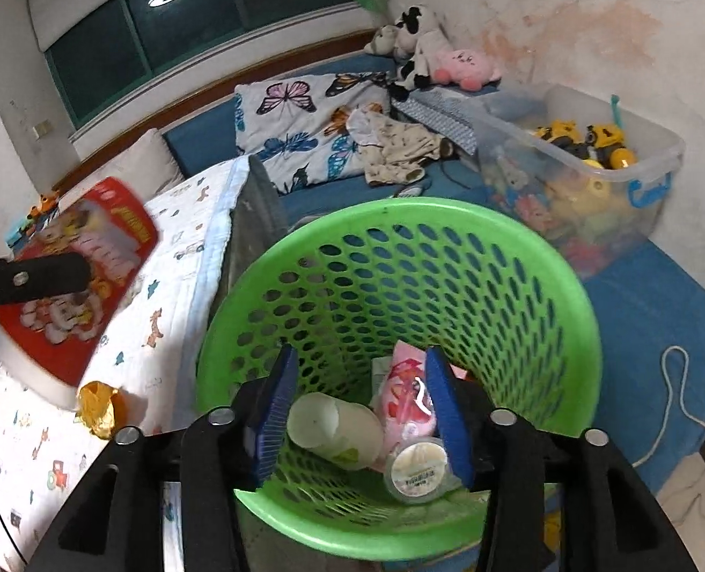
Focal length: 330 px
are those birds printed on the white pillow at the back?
no, they're butterflies

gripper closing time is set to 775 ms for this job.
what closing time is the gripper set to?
the gripper closing time is set to 775 ms.

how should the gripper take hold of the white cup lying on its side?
close the fingers gently around its sides so the thin wall doesn't get crushed.

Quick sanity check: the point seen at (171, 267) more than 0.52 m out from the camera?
No.

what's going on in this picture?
a gripper is held over a green plastic basket with a few items inside, in a room with a butterfly pillow, plush toys and a clear bin of toys.

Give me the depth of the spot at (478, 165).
0.856 m.

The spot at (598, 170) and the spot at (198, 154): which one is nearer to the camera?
The spot at (598, 170).

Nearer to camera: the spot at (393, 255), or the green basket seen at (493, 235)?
The green basket seen at (493, 235).

